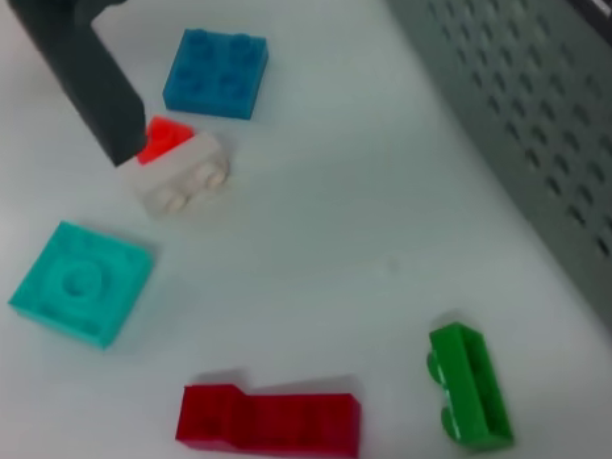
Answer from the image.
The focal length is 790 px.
The depth of the blue block located at (x=217, y=74) is 28.2 centimeters.
The depth at the point at (x=502, y=362) is 23.5 centimeters.
The point at (x=342, y=346) sits 24.0 centimeters from the camera.
From the viewpoint of this photo, the point at (x=478, y=389) is 22.3 centimeters away.
The direct distance between the blue block located at (x=217, y=74) and the point at (x=478, y=389) works out to 14.0 centimeters.
From where the picture was taken, the point at (x=75, y=328) is about 23.8 centimeters away.
